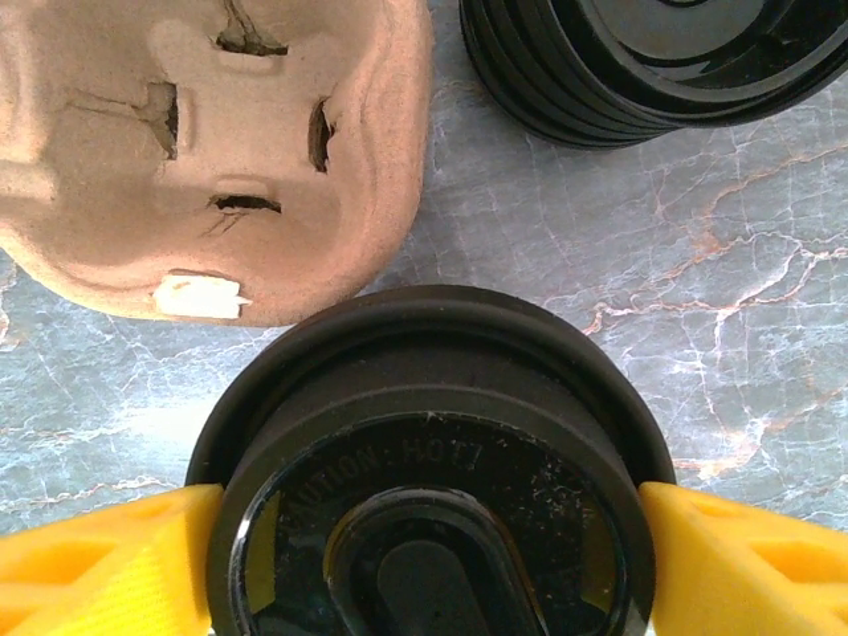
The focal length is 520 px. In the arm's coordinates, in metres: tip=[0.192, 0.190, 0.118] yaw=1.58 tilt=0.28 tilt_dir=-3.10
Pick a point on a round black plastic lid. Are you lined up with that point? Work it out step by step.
Round black plastic lid: pixel (439, 437)
Where the gripper would land: (431, 508)
Error right in the image ≈ 0.002 m
Error up in the image ≈ 0.021 m
Image right, in the arm's axes = (cos(yaw), sin(yaw)) = (cos(1.58), sin(1.58)) = (-0.009, 1.000)
Image up, in the arm's axes = (-sin(yaw), cos(yaw)) = (-1.000, -0.009)
Move = error right × image right + error up × image up = 0.002 × (-0.009, 1.000) + 0.021 × (-1.000, -0.009) = (-0.021, 0.002) m
Goal = tip + move = (0.192, 0.190) + (-0.021, 0.002) = (0.171, 0.192) m
Length of the move = √((-0.021)² + 0.002²) = 0.021 m
Lined up (within 0.02 m)? 0.021 ≥ 0.02, so no
